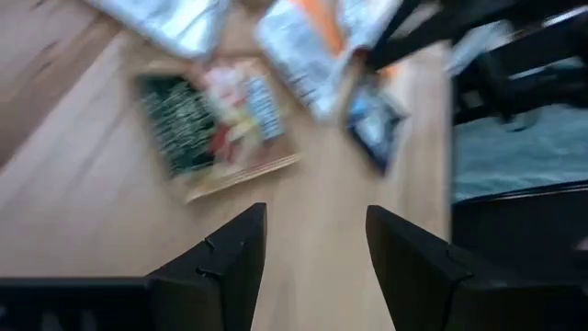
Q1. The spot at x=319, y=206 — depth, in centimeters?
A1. 17.6cm

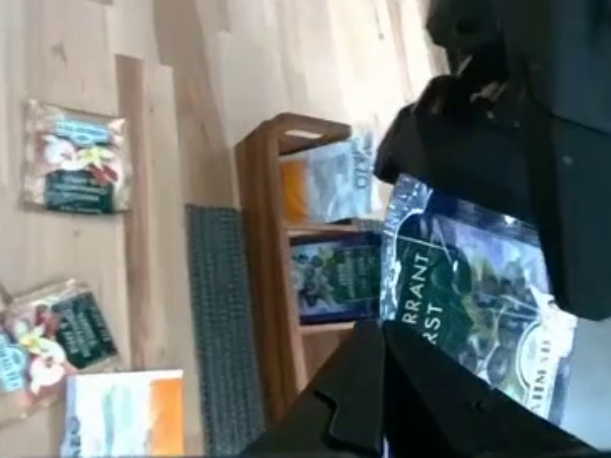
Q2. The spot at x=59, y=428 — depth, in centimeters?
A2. 32.0cm

